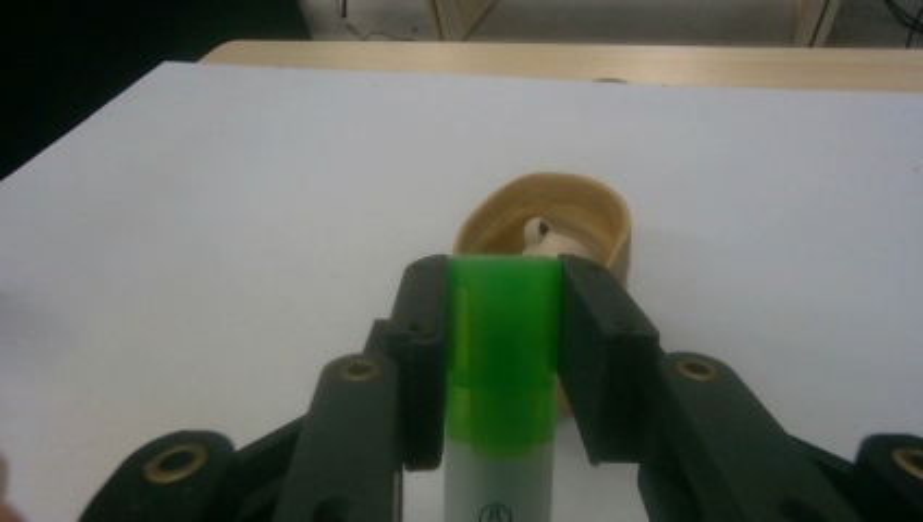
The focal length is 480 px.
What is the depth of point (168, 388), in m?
0.284
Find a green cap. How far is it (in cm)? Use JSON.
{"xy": [503, 288], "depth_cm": 9.1}
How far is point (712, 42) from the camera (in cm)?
157.7
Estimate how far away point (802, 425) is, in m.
0.197
